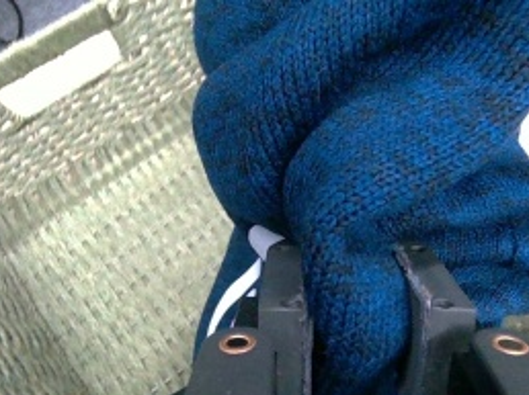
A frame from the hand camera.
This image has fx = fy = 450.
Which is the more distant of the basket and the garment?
The basket.
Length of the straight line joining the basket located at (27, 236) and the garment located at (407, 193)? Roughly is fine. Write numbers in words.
Thirty-five centimetres.
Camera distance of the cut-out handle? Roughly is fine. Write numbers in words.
Twenty-nine centimetres.
